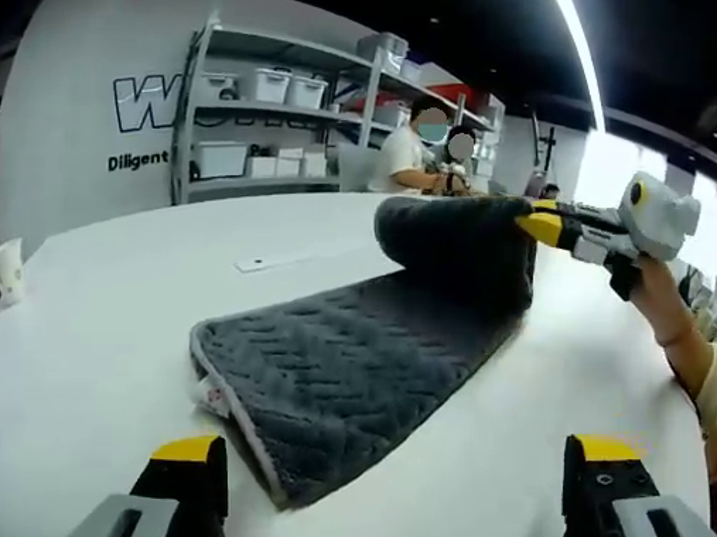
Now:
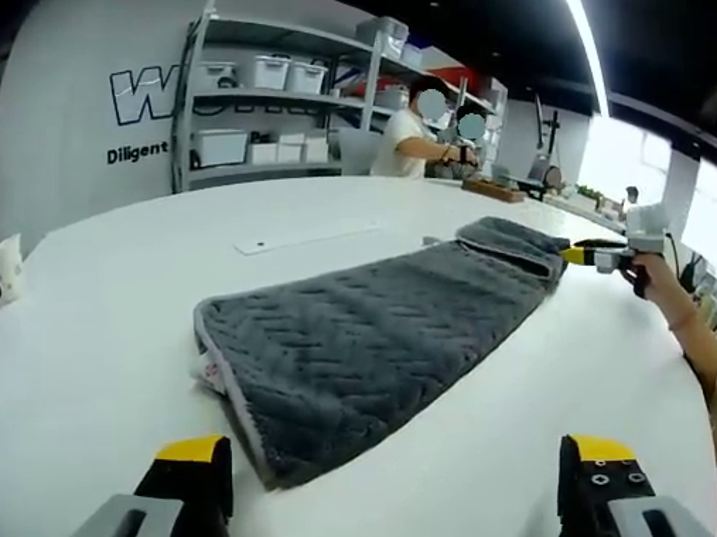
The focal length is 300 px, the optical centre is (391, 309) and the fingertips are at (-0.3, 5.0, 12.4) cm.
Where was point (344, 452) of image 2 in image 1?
[352, 471]
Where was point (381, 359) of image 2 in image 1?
[378, 378]
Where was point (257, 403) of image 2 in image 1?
[266, 427]
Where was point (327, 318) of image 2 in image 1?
[322, 340]
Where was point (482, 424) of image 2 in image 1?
[476, 439]
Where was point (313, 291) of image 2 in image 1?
[306, 312]
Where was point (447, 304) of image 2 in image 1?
[437, 323]
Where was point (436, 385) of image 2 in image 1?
[432, 401]
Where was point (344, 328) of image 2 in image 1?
[339, 349]
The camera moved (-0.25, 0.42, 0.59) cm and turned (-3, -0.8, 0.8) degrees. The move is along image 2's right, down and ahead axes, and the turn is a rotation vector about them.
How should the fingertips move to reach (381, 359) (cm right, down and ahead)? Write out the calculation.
Same point in image 1: (378, 378)
Lens distortion: small
With the camera's turn undone = (378, 378) rotated by (3, 0.8, -0.8) degrees = (383, 362)
Disparity in y = 362 - 359 = 3 px, too small to triangulate
Depth by eye ≈ 19.5 cm
Right of the camera = (x - centre x) × depth / focal length = (381 - 391) × 19.5 / 300 = -0.7 cm
Down from the camera = (y - centre y) × depth / focal length = (359 - 309) × 19.5 / 300 = 3.2 cm
Offset = (right, down, depth) - fingertips = (-0.7, 3.2, 19.5) - (-0.3, 5.0, 12.4) = (-0.4, -1.8, 7.1) cm
Between the fingers? no
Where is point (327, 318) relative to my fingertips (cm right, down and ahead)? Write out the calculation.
Same point in image 1: (322, 340)
Lens distortion: small
With the camera's turn undone = (322, 340) rotated by (3, 0.8, -0.8) degrees = (327, 325)
Disparity in y = 325 - 318 = 7 px, too small to triangulate
Depth by eye ≈ 22.7 cm
Right of the camera = (x - centre x) × depth / focal length = (327 - 391) × 22.7 / 300 = -4.8 cm
Down from the camera = (y - centre y) × depth / focal length = (318 - 309) × 22.7 / 300 = 0.7 cm
Offset = (right, down, depth) - fingertips = (-4.8, 0.7, 22.7) - (-0.3, 5.0, 12.4) = (-4.5, -4.3, 10.3) cm
Between the fingers? no
